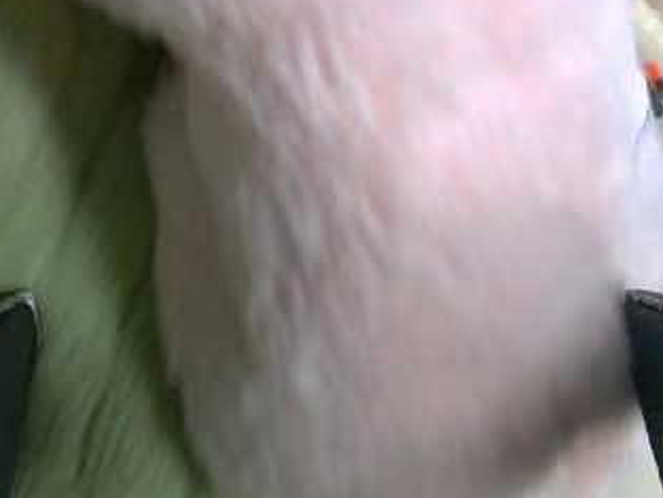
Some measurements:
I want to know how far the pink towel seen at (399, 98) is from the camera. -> 7.7 cm.
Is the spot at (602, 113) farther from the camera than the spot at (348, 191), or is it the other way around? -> The spot at (602, 113).
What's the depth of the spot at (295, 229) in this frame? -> 7.7 cm.
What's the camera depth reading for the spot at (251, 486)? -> 9.1 cm.
